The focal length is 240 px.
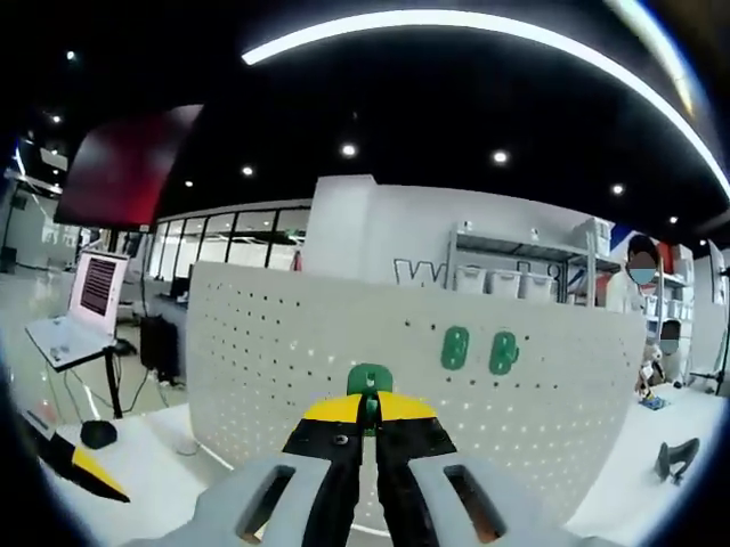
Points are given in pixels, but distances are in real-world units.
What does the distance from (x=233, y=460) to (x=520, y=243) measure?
241.2 cm

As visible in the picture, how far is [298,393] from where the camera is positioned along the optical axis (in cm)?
26.3

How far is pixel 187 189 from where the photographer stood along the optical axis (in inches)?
145.77

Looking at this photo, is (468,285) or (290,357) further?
(468,285)

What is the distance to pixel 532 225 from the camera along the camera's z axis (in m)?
2.35

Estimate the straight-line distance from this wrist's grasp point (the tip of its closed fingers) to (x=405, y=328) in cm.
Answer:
11.4

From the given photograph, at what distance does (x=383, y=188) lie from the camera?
287.5 cm

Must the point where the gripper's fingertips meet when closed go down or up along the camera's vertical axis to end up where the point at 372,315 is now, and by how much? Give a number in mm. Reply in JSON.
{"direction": "up", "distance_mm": 21}

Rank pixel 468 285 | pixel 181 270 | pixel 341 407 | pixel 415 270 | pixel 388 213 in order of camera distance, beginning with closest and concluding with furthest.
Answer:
pixel 341 407, pixel 468 285, pixel 415 270, pixel 388 213, pixel 181 270

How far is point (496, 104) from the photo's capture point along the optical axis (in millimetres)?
1517

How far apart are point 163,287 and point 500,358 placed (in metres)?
5.78

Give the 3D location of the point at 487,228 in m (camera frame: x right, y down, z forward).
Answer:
(1.363, -0.617, 2.487)

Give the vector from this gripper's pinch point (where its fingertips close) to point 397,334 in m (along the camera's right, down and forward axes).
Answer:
(0.018, -0.002, 0.113)

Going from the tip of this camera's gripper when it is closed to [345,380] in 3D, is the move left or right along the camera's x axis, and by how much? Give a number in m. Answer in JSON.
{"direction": "left", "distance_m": 0.038}

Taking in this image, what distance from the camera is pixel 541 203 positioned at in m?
2.34

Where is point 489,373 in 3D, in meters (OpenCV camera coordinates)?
(0.123, 0.092, 0.210)

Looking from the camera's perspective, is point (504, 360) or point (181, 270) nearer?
point (504, 360)

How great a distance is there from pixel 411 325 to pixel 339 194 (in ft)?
9.11

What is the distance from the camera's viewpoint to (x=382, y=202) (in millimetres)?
2851

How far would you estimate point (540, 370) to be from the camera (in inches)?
7.65

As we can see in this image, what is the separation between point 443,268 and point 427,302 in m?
2.45

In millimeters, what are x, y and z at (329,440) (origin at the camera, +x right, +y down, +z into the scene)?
(-13, 52, 66)

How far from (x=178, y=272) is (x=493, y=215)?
6.28m

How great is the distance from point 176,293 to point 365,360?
2823mm

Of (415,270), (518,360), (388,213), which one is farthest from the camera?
(388,213)

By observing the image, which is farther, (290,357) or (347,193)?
(347,193)

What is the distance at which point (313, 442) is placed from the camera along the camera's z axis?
0.06 meters
